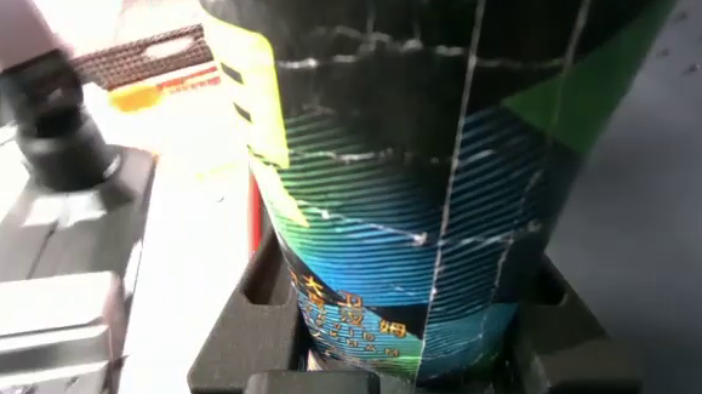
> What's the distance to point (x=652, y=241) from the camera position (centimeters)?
About 20.5 cm.
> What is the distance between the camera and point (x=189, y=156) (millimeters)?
About 542 mm.
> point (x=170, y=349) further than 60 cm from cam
No.
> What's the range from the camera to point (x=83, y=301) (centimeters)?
About 35.5 cm.
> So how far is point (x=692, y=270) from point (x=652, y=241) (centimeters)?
About 2.2 cm.
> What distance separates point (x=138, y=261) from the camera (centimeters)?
About 41.4 cm.
